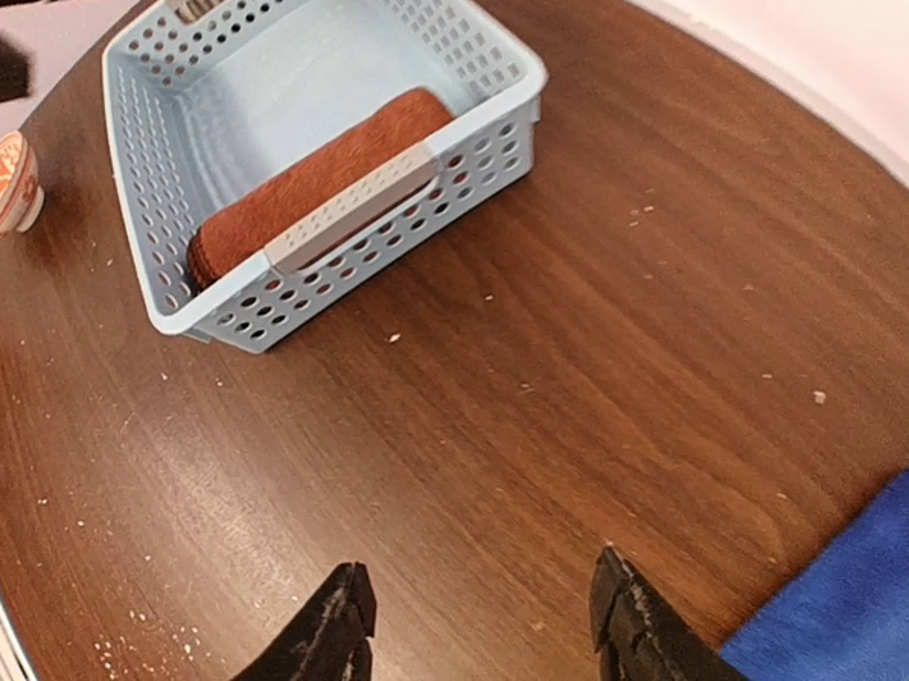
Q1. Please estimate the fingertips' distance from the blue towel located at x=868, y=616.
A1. I'd put it at 184mm.

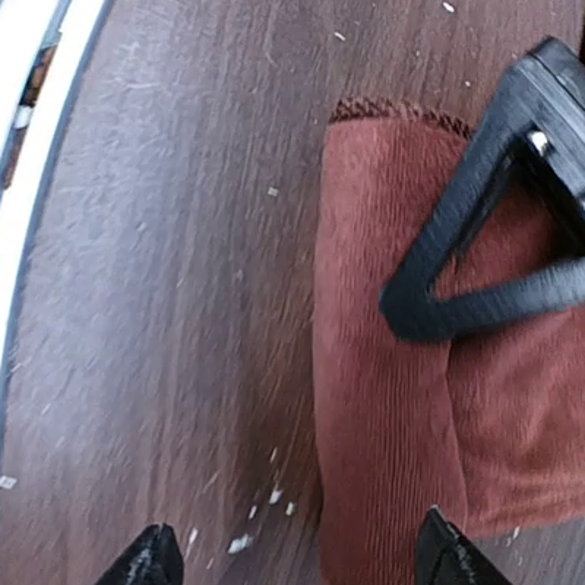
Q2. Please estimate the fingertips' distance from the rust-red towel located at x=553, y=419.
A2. I'd put it at 120mm.

